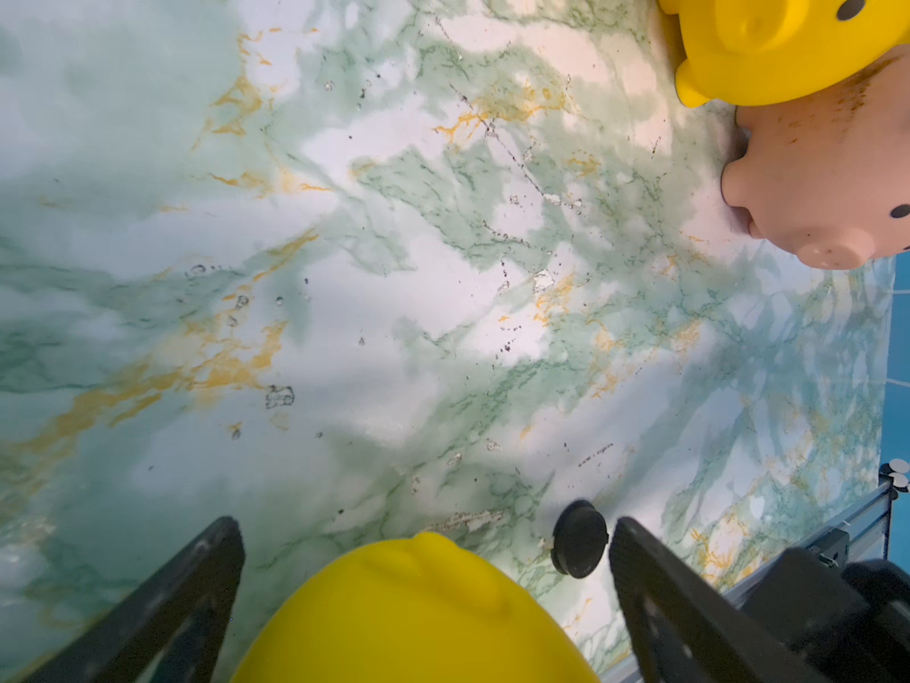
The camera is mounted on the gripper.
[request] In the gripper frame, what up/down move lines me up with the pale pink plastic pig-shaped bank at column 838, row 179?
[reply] 6.0 cm up
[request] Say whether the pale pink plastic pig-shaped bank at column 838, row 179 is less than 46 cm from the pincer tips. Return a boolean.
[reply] True
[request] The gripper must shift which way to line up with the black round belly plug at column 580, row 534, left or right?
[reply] Right
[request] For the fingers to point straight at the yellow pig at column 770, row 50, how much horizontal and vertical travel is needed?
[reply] 15.6 cm right, 11.2 cm up
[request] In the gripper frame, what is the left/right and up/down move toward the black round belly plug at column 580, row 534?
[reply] 8.2 cm right, 8.9 cm down
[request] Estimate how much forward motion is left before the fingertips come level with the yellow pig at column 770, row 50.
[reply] Approximately 13.9 cm
